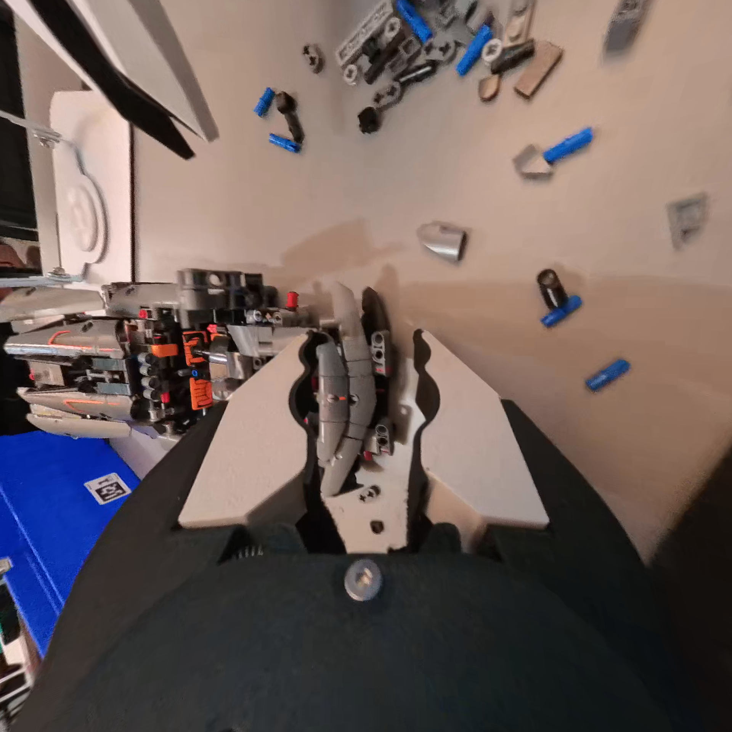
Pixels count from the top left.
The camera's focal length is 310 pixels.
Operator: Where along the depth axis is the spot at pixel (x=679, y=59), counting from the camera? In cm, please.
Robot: About 10.2 cm
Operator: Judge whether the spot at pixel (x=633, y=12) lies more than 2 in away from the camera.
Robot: Yes
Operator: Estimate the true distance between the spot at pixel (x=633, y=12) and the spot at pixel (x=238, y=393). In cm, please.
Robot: About 17.7 cm
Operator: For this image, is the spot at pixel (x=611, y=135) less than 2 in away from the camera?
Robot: No
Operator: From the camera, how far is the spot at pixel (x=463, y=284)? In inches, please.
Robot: About 5.9 in
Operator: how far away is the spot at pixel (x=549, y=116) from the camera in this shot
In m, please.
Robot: About 0.122 m
